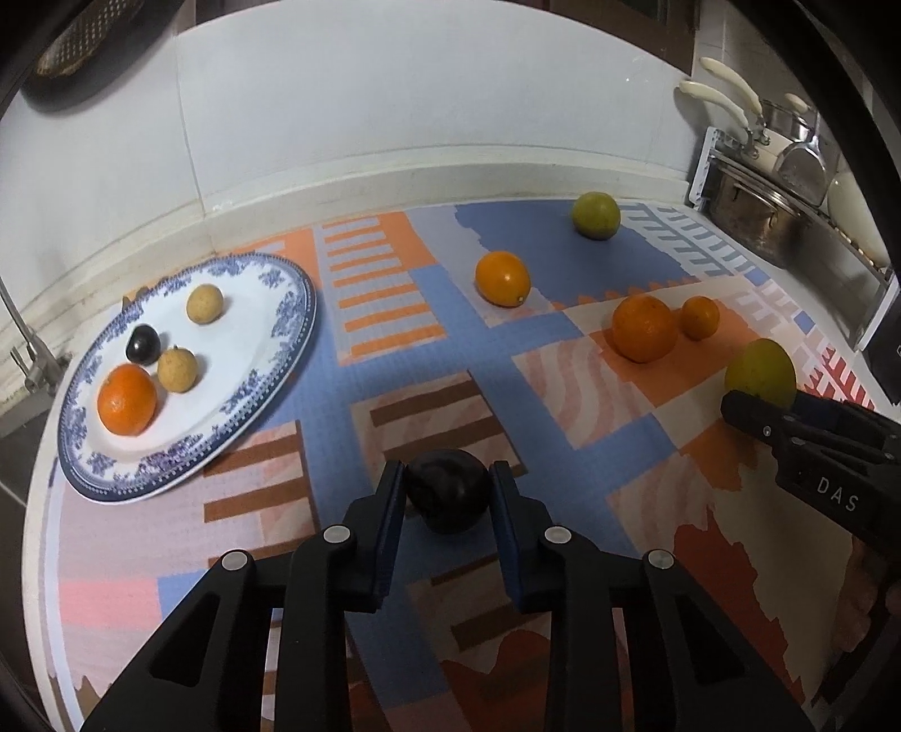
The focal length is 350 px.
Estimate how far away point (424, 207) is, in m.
0.301
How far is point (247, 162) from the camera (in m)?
0.234
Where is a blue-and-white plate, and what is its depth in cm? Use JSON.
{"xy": [270, 360], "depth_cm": 16.2}
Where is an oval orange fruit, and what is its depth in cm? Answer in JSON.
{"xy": [503, 278], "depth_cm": 19.3}
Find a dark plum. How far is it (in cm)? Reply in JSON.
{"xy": [447, 496], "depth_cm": 10.0}
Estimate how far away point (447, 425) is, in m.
0.151
